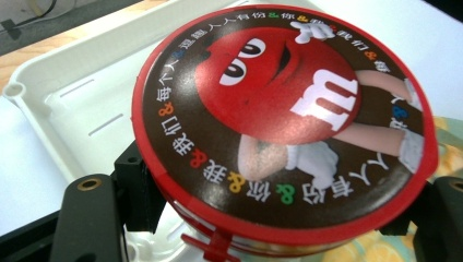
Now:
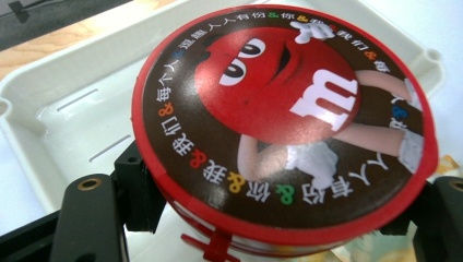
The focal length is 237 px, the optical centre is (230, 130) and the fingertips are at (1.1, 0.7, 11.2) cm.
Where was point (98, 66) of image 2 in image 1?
[95, 59]
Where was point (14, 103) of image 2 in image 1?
[27, 86]
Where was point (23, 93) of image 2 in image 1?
[32, 80]
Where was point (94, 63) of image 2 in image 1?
[91, 57]
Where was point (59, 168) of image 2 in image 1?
[64, 141]
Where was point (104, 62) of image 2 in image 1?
[99, 57]
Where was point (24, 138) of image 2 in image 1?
[36, 115]
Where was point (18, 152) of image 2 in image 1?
[35, 125]
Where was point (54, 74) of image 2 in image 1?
[57, 66]
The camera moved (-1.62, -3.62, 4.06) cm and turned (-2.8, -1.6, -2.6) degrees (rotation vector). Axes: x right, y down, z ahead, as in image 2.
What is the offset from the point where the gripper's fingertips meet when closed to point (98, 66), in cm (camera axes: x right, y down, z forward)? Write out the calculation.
Match in image 1: (95, 59)
Lens distortion: small
Without the rotation = (95, 59) rotated by (2.8, 1.6, 2.6) degrees = (105, 41)
Disparity in y = 41 − 66 = -25 px
Pixels from centre = 41 − 130 = -89 px
Depth = (focal length × move down − pixels from centre × move ahead) / disparity = (237 × (-3.62) − (-89) × 4.06) / (-25) = (-857.94 − (-361.34)) / (-25) = -496.6 / (-25) = 19.9 cm
Right of the camera = (x − centre x) × depth / focal length = (98 − 230) × 19.9 / 237 = -11.1 cm
Down from the camera = (y − centre y) × depth / focal length = (66 − 130) × 19.9 / 237 = -5.4 cm
From the fingertips = (right, down, depth) − fingertips = (-11.1, -5.4, 19.9) − (1.1, 0.7, 11.2) = (-12.2, -6.1, 8.7) cm
Between the fingers? no
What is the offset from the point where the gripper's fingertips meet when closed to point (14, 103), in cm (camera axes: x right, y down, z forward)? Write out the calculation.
Match in image 1: (27, 86)
Lens distortion: small
Without the rotation = (27, 86) rotated by (2.8, 1.6, 2.6) degrees = (38, 66)
Disparity in y = 66 − 103 = -37 px
Pixels from centre = 66 − 130 = -64 px
Depth = (focal length × move down − pixels from centre × move ahead) / disparity = (237 × (-3.62) − (-64) × 4.06) / (-37) = (-857.94 − (-259.84)) / (-37) = -598.1 / (-37) = 16.2 cm
Right of the camera = (x − centre x) × depth / focal length = (14 − 230) × 16.2 / 237 = -14.8 cm
Down from the camera = (y − centre y) × depth / focal length = (103 − 130) × 16.2 / 237 = -1.8 cm
From the fingertips = (right, down, depth) − fingertips = (-14.8, -1.8, 16.2) − (1.1, 0.7, 11.2) = (-15.9, -2.5, 5.0) cm
Between the fingers? no
